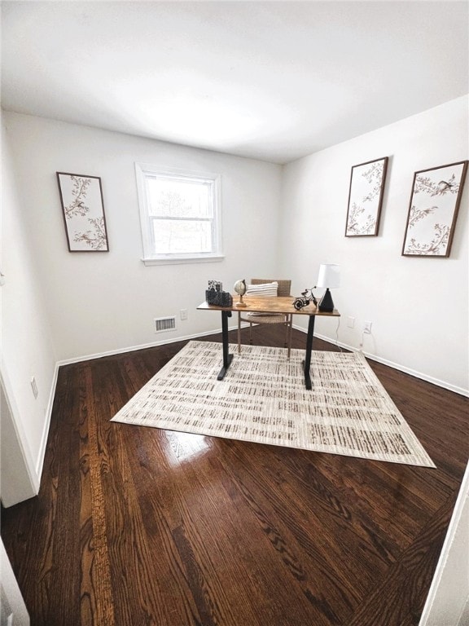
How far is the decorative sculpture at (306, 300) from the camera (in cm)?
232.8
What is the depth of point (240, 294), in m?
2.434
